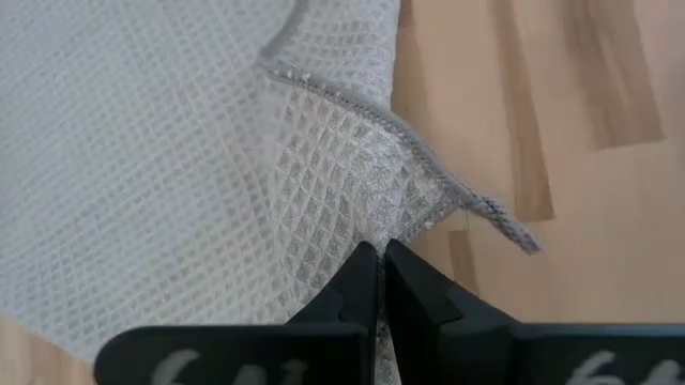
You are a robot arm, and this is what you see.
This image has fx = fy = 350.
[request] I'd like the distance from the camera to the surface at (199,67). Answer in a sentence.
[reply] The z-distance from the camera to the surface at (199,67) is 18.8 centimetres.
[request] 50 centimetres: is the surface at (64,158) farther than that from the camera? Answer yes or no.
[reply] no
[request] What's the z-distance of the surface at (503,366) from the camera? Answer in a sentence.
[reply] The camera sees the surface at (503,366) at a depth of 3.9 centimetres.
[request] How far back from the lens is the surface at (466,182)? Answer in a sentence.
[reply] The depth at the surface at (466,182) is 15.3 centimetres.
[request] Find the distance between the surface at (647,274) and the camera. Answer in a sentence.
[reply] The surface at (647,274) is at a depth of 13.2 centimetres.
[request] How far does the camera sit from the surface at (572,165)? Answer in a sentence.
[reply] Along the camera's viewing axis, the surface at (572,165) is 14.3 centimetres out.
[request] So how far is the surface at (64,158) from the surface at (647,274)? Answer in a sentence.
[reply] A string stretched from the surface at (64,158) to the surface at (647,274) would measure 29.8 centimetres.
